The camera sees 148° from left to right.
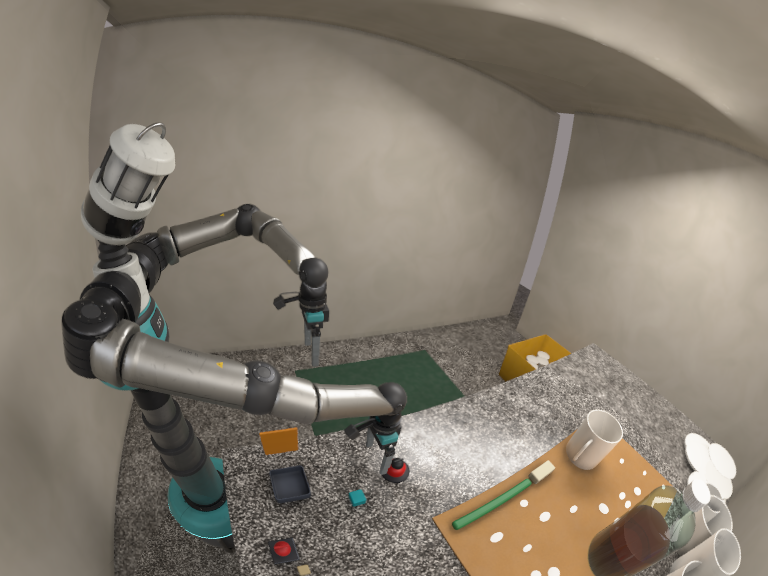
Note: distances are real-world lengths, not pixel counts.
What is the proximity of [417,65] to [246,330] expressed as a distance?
7.480 ft

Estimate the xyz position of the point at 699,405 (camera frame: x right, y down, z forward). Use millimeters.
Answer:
(2329, 867, 1166)

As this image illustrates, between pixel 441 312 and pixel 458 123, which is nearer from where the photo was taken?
pixel 458 123

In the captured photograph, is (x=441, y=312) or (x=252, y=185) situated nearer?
(x=252, y=185)

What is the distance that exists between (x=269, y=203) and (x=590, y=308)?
2664 millimetres

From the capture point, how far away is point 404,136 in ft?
6.171

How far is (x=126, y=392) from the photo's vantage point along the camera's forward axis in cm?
129.9

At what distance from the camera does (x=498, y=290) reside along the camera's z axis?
3032 millimetres

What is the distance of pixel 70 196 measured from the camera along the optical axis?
772 millimetres

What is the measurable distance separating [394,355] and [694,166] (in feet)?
9.289

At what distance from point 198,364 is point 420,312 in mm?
2401

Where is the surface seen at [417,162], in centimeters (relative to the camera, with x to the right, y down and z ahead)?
(24.2, -90.7, 201.2)

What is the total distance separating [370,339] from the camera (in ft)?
8.273

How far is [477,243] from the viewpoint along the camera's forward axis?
260.1cm

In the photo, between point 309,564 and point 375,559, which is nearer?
point 309,564

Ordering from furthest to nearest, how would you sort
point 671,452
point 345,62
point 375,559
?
point 345,62 > point 671,452 > point 375,559

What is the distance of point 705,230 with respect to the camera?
3.827 ft

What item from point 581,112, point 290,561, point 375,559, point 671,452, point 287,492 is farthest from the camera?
point 581,112

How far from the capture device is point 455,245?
2503 mm

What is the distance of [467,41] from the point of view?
1333mm

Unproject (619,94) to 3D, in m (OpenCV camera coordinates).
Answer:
(1.584, -1.301, 1.245)

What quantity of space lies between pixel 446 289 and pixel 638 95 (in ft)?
7.451

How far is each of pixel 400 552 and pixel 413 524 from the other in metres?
0.084
